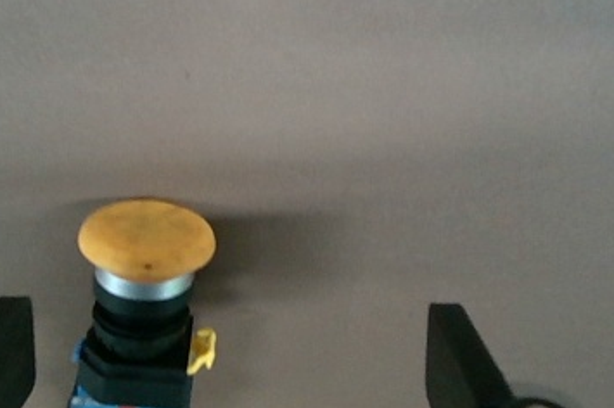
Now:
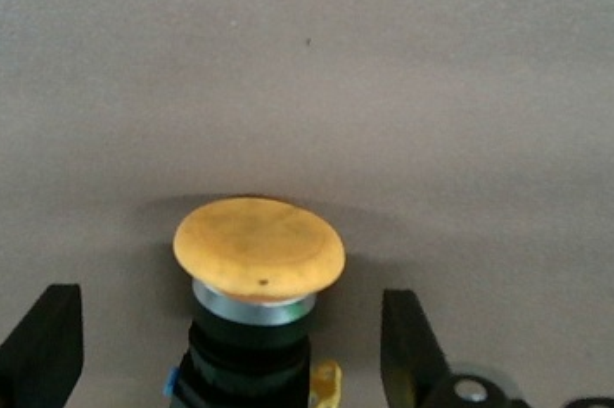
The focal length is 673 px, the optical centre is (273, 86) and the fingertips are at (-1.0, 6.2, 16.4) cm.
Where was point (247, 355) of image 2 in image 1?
[138, 324]
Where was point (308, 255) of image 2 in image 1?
[185, 244]
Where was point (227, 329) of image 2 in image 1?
[122, 304]
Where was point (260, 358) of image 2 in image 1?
[149, 326]
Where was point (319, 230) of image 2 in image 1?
[195, 225]
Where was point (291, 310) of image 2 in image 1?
[173, 288]
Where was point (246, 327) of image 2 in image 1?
[137, 302]
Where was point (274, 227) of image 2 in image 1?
[159, 224]
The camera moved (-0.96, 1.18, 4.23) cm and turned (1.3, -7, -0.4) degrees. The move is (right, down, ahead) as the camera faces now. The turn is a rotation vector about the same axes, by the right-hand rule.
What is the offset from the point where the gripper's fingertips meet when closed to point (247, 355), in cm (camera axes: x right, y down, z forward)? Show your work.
Same point in image 1: (138, 324)
Lens distortion: small
With the camera's turn undone = (138, 324) rotated by (-1.3, 7, 0.4) degrees = (219, 336)
Parallax in x = 219 - 247 = -28 px
Pixels from centre = 219 - 273 = -54 px
Depth = (focal length * move right - pixels from centre * move ahead) / parallax = (673 * (-0.96) - (-54) * 4.23) / (-28) = (-646.08 - (-228.42)) / (-28) = -417.66 / (-28) = 14.9 cm
Right of the camera = (x - centre x) * depth / focal length = (247 - 273) * 14.9 / 673 = -0.6 cm
Down from the camera = (y - centre y) * depth / focal length = (355 - 86) * 14.9 / 673 = 6.0 cm
From the fingertips = (right, down, depth) - fingertips = (-0.6, 6.0, 14.9) - (-1.0, 6.2, 16.4) = (0.4, -0.2, -1.5) cm
Between the fingers? yes
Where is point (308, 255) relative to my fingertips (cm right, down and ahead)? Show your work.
Same point in image 1: (185, 244)
Lens distortion: small
With the camera's turn undone = (185, 244) rotated by (-1.3, 7, 0.4) degrees = (266, 258)
Parallax in x = 266 - 308 = -42 px
Pixels from centre = 266 - 273 = -7 px
Depth = (focal length * move right - pixels from centre * move ahead) / parallax = (673 * (-0.96) - (-7) * 4.23) / (-42) = (-646.08 - (-29.61)) / (-42) = -616.47 / (-42) = 14.7 cm
Right of the camera = (x - centre x) * depth / focal length = (308 - 273) * 14.7 / 673 = 0.8 cm
Down from the camera = (y - centre y) * depth / focal length = (255 - 86) * 14.7 / 673 = 3.7 cm
From the fingertips = (right, down, depth) - fingertips = (0.8, 3.7, 14.7) - (-1.0, 6.2, 16.4) = (1.8, -2.5, -1.7) cm
Between the fingers? no
